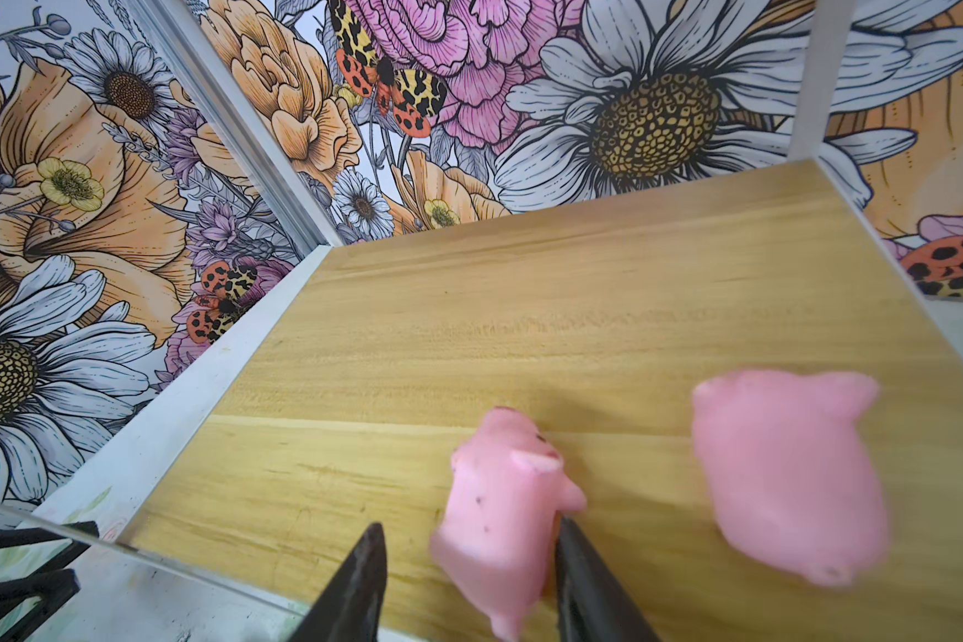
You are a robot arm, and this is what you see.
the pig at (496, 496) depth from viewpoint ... 9 centimetres
